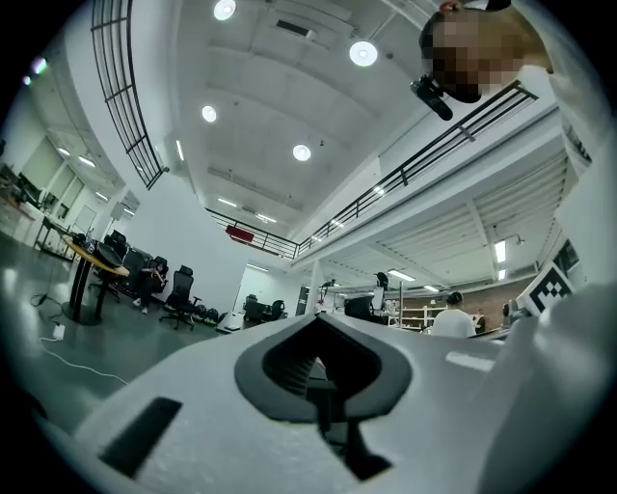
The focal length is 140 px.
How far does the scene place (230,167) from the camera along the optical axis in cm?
544.3

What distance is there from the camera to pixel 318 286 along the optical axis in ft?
11.397

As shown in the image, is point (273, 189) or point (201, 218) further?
point (273, 189)

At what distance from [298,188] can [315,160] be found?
1.591 meters

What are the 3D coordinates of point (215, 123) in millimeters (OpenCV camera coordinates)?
(-3340, -4268, 3598)

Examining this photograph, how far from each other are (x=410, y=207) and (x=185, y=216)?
492.1cm

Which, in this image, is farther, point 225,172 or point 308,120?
point 225,172

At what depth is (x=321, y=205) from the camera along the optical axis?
513.0 cm

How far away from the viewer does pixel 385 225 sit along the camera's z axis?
6.899ft

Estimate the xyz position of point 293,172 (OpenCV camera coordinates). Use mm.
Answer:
(-701, -2865, 5299)

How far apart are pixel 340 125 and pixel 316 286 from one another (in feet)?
14.878

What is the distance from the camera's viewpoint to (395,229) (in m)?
2.055

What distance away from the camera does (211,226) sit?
11.299ft

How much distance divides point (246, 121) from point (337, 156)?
327.3cm

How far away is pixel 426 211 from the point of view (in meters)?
1.588

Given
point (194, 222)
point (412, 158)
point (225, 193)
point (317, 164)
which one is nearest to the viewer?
point (412, 158)

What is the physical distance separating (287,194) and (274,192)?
668mm

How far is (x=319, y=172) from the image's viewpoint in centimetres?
510.6

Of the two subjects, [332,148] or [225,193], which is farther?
[225,193]

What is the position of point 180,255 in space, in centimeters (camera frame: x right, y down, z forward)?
(-319.6, 23.7, 284.7)

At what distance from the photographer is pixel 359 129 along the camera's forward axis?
136.54 inches

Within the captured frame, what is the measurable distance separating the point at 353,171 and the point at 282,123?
2.655 m

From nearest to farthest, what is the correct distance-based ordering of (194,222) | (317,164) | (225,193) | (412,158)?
(412,158), (194,222), (317,164), (225,193)
